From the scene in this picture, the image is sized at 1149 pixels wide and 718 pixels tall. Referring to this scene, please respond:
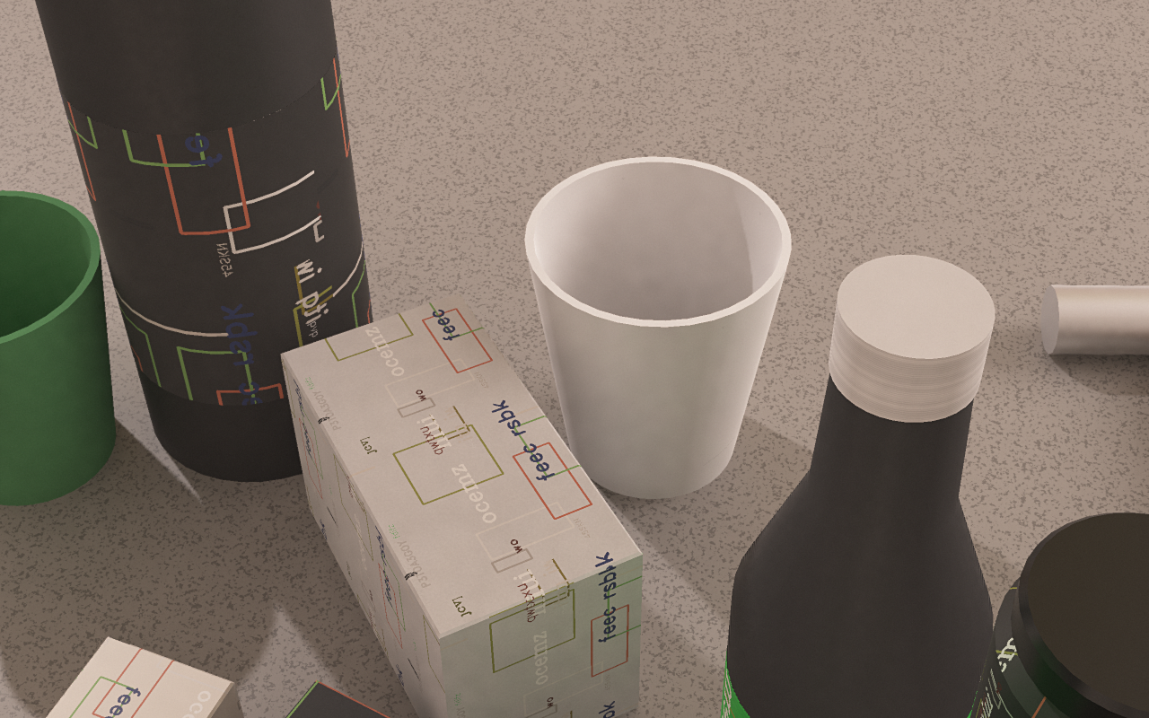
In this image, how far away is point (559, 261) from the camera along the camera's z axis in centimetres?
56.8

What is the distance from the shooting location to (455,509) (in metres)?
0.48

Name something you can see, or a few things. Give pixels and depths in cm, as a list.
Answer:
- box (465, 522): 47.3 cm
- cup (655, 266): 59.2 cm

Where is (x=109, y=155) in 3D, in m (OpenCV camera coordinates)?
(-0.142, -0.062, 0.496)

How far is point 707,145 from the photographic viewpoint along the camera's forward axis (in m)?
0.73

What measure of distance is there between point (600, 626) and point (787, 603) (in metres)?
0.13

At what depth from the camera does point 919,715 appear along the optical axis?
1.173ft

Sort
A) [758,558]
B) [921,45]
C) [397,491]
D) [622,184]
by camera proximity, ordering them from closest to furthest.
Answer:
1. [758,558]
2. [397,491]
3. [622,184]
4. [921,45]

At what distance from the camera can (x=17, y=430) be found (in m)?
0.55

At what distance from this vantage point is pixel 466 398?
510 millimetres

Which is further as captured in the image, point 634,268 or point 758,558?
point 634,268

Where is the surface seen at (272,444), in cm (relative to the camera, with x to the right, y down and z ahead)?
(-10.8, 3.1, 57.8)

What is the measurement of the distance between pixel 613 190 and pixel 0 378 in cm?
21.6

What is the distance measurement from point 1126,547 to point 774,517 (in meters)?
0.12

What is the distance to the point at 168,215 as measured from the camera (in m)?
0.51

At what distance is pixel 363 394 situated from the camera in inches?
20.14

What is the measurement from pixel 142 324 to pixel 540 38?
31.9 centimetres

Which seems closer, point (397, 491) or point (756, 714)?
point (756, 714)
